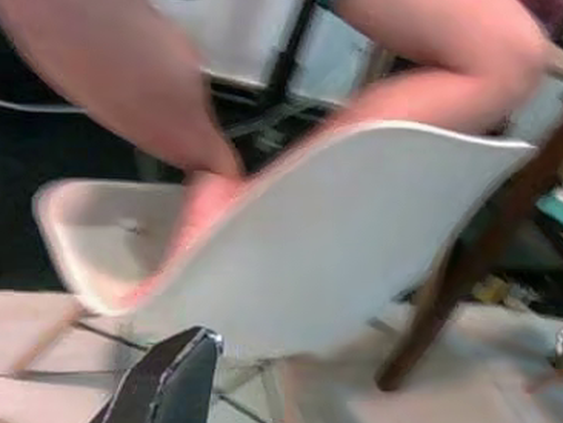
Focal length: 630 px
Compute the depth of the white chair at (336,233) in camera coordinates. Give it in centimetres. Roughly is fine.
58 cm from the camera.

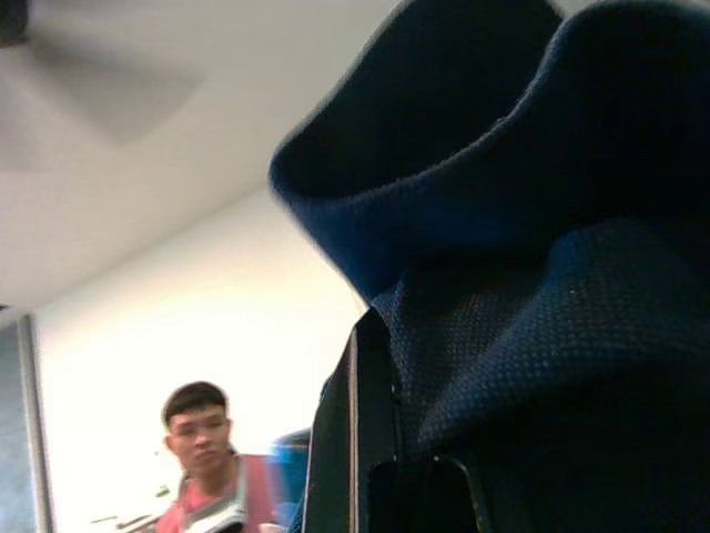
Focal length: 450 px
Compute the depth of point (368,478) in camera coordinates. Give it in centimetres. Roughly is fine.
6 cm from the camera.

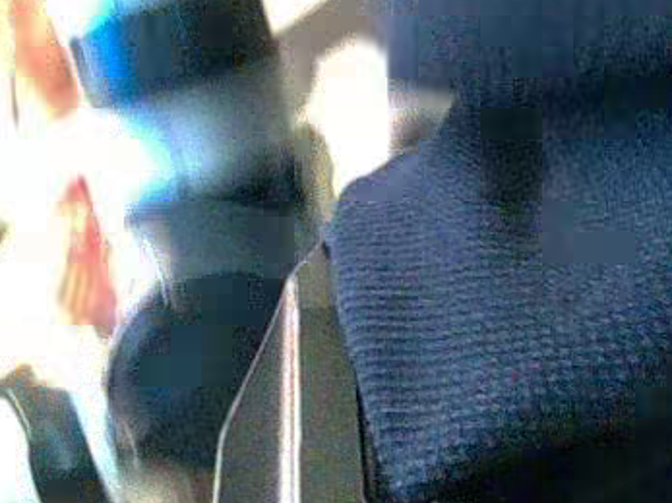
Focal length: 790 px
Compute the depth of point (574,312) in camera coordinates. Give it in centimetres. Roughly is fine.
6 cm from the camera.

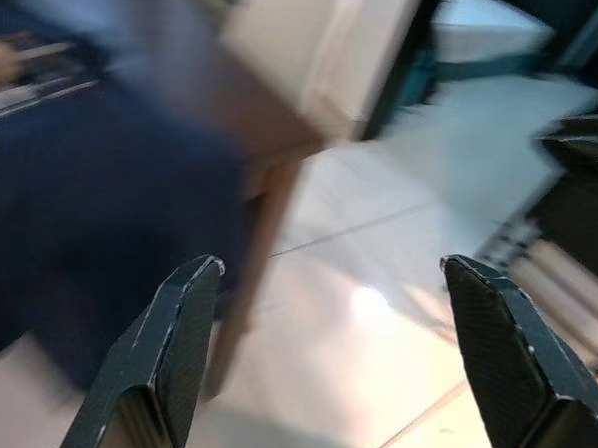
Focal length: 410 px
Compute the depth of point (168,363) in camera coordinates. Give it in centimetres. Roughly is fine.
7 cm from the camera.

